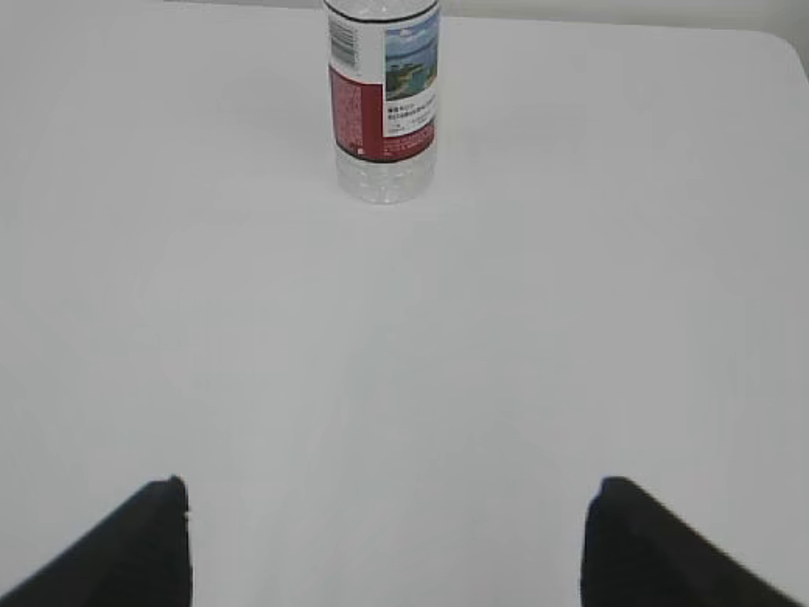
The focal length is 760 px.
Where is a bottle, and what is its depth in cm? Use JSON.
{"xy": [381, 39], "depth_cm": 39.6}
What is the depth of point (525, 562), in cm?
34.1
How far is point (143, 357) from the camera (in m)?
0.410
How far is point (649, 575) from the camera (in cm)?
9.5
